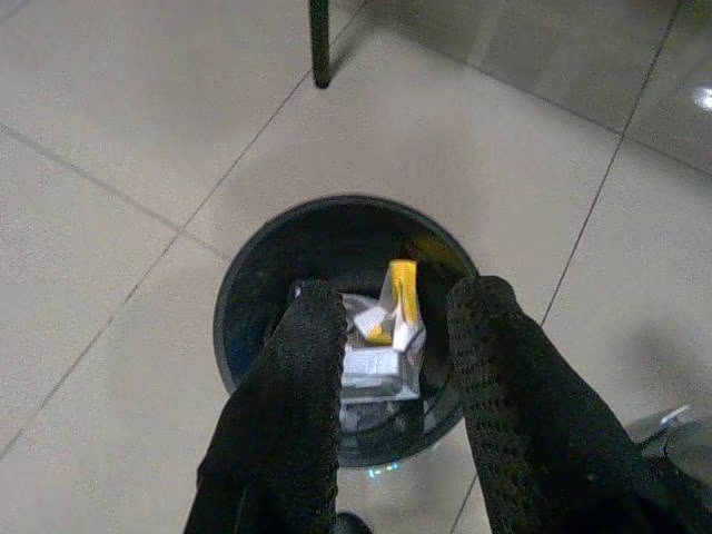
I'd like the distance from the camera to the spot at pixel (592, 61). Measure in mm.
I'd say 840 mm.
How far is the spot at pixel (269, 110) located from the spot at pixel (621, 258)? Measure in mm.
About 625 mm.
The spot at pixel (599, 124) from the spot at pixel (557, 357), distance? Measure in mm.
roughly 862 mm
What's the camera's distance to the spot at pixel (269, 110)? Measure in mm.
I'd say 763 mm.
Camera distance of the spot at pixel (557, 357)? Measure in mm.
It's 73 mm away.
